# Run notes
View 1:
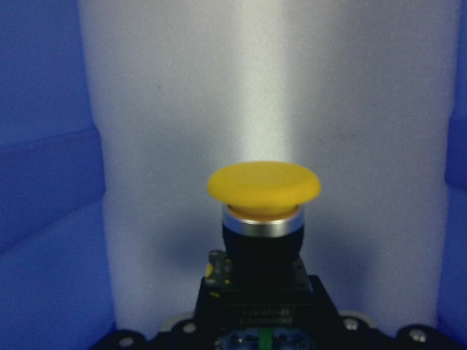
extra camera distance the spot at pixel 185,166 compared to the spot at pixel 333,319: 2.2 inches
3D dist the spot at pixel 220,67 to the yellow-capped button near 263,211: 3.2 inches
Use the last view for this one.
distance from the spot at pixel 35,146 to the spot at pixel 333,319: 4.8 inches
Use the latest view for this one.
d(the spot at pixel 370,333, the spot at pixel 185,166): 4.3 inches
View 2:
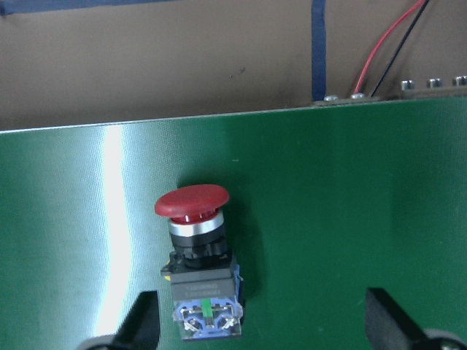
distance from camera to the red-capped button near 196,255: 6.8 inches
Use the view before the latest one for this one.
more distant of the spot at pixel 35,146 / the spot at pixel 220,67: The spot at pixel 220,67
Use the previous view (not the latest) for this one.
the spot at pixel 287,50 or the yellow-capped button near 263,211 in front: The yellow-capped button near 263,211
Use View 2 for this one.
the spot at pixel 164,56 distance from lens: 9.9 inches
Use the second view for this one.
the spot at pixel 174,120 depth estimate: 7.5 inches
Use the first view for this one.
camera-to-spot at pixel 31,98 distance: 4.9 inches
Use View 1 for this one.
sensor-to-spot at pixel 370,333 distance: 4.3 inches
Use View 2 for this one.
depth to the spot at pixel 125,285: 8.3 inches
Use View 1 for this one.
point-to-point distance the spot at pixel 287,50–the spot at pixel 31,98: 4.3 inches
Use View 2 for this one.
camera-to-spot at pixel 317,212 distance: 7.6 inches
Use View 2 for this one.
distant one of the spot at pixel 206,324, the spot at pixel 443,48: The spot at pixel 443,48
